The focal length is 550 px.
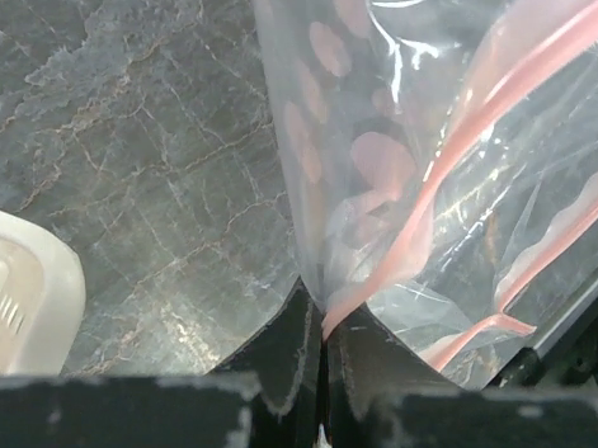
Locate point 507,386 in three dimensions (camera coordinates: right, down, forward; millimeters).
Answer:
(127, 99, 328)

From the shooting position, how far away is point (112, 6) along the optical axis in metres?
0.226

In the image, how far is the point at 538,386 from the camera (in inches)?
13.01

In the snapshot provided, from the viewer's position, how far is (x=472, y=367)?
0.316 m

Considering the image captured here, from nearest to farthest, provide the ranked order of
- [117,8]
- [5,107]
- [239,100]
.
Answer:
[5,107]
[117,8]
[239,100]

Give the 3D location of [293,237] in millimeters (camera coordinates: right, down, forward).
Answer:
(-2, 7, 262)

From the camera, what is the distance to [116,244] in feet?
0.734

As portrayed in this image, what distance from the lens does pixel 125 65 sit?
22.8 centimetres

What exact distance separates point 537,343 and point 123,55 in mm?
293

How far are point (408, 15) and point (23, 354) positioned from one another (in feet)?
0.465

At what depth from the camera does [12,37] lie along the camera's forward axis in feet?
0.684

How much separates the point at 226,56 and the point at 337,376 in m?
0.200

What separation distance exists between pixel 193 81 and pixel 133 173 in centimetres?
4.8

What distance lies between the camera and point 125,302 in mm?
224

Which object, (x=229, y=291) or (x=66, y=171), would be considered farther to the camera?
(x=229, y=291)

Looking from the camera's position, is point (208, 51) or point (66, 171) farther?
point (208, 51)

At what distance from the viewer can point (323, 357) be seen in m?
0.090

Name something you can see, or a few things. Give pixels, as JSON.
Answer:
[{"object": "pink strip", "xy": [549, 32]}, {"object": "bag", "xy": [384, 98]}]
